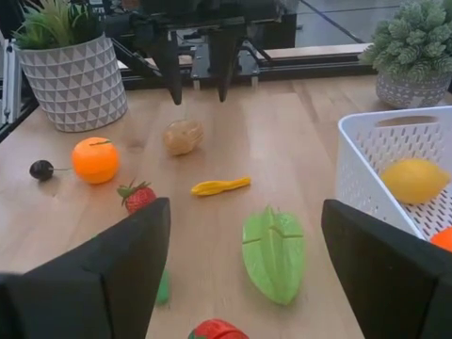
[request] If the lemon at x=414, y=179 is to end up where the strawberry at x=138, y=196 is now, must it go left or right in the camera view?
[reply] left
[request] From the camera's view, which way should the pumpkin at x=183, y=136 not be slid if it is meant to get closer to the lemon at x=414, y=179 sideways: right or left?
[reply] left
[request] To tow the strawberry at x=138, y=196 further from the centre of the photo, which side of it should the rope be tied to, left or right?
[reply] left
